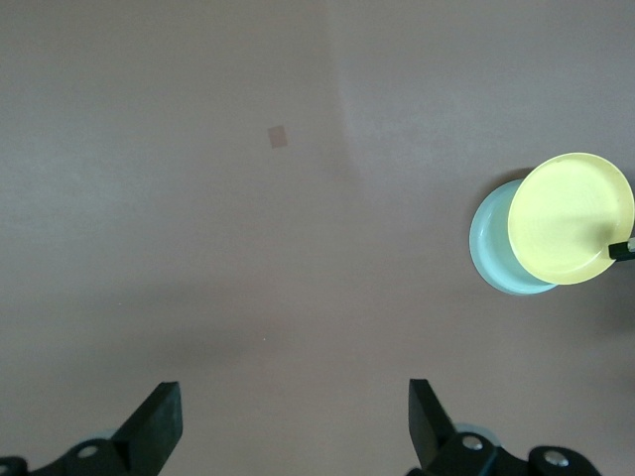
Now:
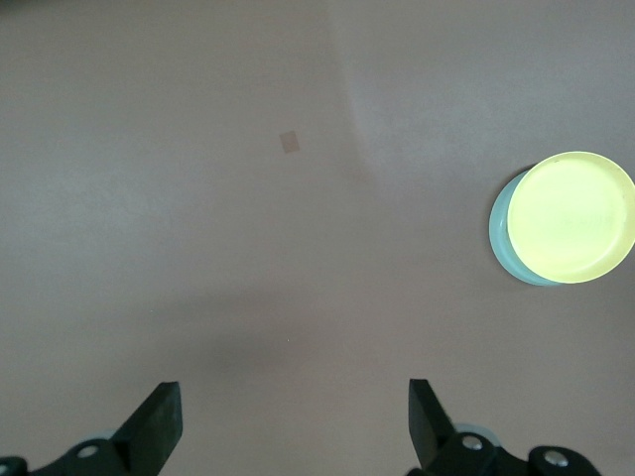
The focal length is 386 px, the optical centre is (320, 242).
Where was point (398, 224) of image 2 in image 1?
[382, 227]
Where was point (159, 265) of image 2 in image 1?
[131, 256]
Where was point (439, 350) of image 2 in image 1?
[415, 353]
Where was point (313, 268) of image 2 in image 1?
[294, 266]
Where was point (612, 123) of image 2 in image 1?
[588, 142]
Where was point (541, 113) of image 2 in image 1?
[524, 127]
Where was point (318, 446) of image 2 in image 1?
[290, 448]
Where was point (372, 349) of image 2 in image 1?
[349, 351]
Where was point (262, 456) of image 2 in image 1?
[231, 458]
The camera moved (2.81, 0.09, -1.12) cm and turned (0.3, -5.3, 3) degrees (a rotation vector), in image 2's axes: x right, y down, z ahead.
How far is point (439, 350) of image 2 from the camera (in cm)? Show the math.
In image 1: (415, 353)
Lens distortion: small
Without the rotation = (415, 353) rotated by (-0.3, 5.3, -3) degrees = (460, 352)
Disparity in x = 460 - 439 = 21 px
Pixels from centre = 460 - 320 = 140 px
Depth = (focal length * move right - pixels from centre * move ahead) / disparity = (386 * 2.81 - 140 * (-1.12)) / 21 = (1084.66 - (-156.8)) / 21 = 1241.46 / 21 = 59.1 cm
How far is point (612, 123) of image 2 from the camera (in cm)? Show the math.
In image 1: (588, 142)
Lens distortion: small
Without the rotation = (588, 142) rotated by (-0.3, 5.3, -3) degrees = (638, 121)
Disparity in x = 638 - 612 = 26 px
Pixels from centre = 638 - 320 = 318 px
Depth = (focal length * move right - pixels from centre * move ahead) / disparity = (386 * 2.81 - 318 * (-1.12)) / 26 = (1084.66 - (-356.16)) / 26 = 1440.82 / 26 = 55.4 cm
